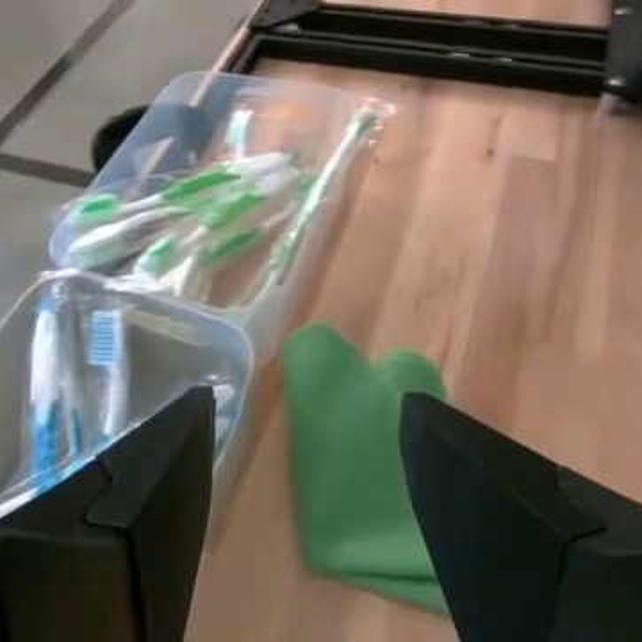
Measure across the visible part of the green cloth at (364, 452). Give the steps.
Real span: about 12.0 cm
Endpoints: (364, 357), (366, 587)
Span in the image = sqrt((366 - 364)^2 + (587 - 357)^2) = 230 px
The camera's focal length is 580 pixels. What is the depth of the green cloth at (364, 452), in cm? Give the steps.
Distance = focal length * real span / span in the image = 580 * 12.0 / 230 = 30.3 cm
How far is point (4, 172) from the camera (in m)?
1.924
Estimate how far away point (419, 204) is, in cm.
44.1
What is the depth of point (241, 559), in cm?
30.7
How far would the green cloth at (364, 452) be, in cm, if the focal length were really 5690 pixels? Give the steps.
Distance = focal length * real span / span in the image = 5690 * 12.0 / 230 = 296.9 cm
